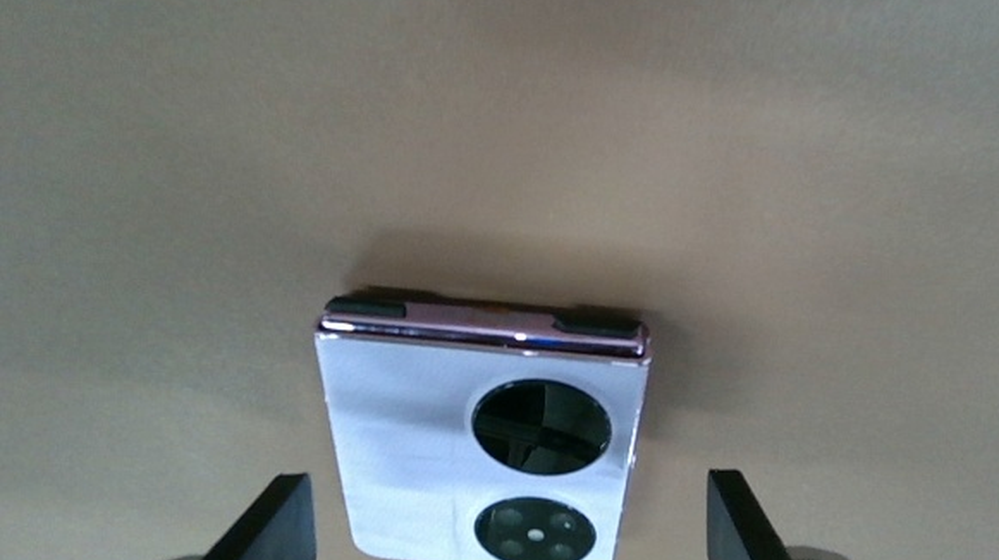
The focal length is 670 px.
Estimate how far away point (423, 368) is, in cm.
14.8
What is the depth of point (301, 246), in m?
0.15
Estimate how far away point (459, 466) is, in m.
0.16
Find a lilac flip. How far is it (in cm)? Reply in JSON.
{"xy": [480, 438], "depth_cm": 15.8}
